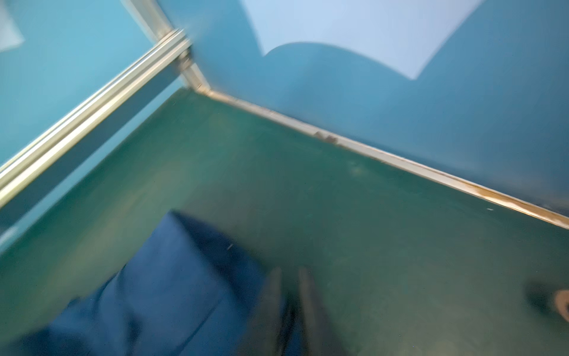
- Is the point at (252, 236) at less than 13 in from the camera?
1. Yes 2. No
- 1
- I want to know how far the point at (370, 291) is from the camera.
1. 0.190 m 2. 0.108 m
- 1
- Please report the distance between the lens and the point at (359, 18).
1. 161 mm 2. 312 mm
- 1
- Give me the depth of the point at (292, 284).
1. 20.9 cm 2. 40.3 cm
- 1
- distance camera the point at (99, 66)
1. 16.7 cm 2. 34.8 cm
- 2
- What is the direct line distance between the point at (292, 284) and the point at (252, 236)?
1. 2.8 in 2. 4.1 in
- 1
